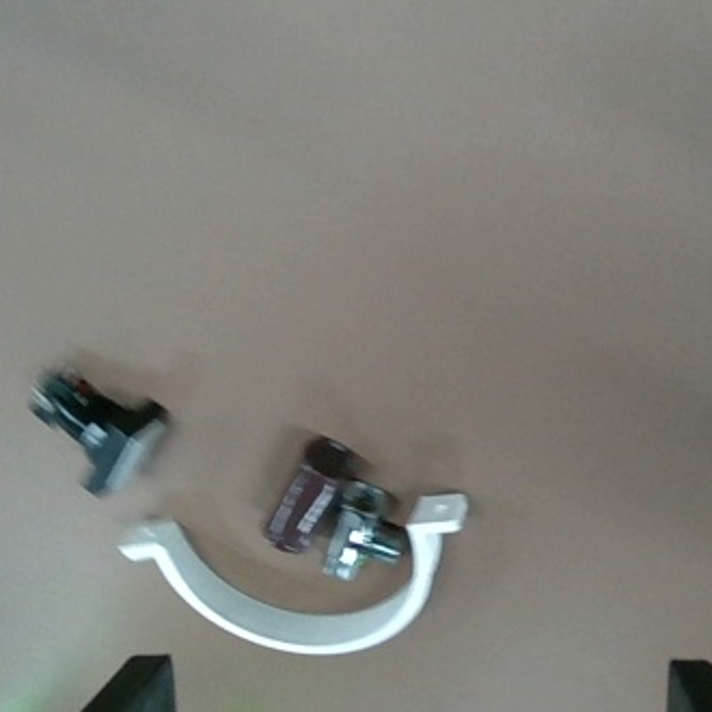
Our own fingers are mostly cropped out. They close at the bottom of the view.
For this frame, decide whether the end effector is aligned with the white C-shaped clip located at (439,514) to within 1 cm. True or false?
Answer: False.
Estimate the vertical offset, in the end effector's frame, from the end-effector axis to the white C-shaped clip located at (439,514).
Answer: Go 2.8 cm down.
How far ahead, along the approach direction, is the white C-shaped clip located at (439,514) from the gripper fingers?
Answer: 27.5 cm from the fingertips.
